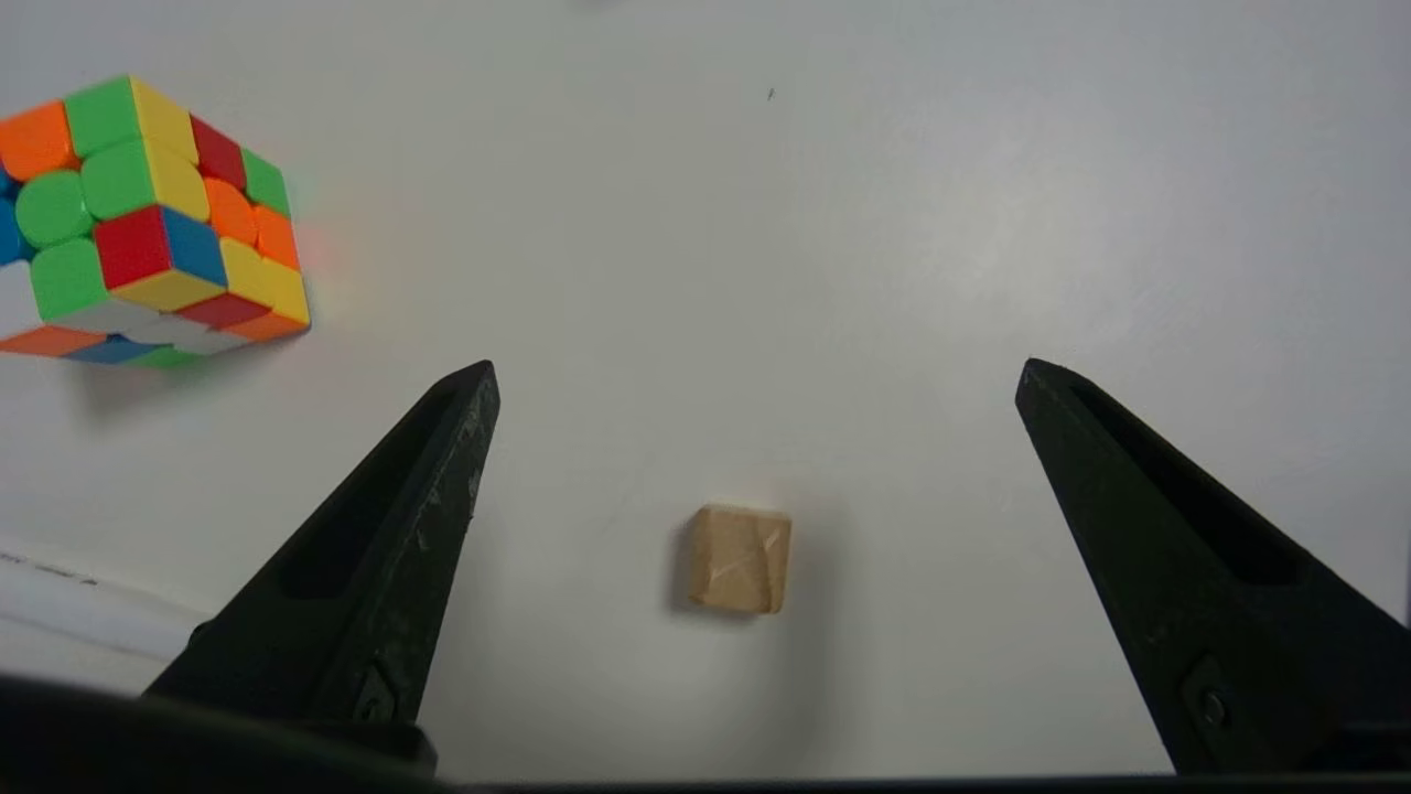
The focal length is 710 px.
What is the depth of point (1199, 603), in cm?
7.6
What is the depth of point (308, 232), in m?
0.241
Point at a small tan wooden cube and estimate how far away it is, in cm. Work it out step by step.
Position in the image: (742, 559)
Edges: (734, 613), (741, 507)
Size in pixels = √((741 − 734)² + (613 − 507)²) = 106 px
Real size ≈ 2.9 cm
Depth = focal length × real size ÷ size in pixels = 710 × 2.9 ÷ 106 = 19.4 cm
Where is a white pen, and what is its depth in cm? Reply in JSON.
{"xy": [66, 617], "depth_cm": 23.9}
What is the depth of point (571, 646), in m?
0.218
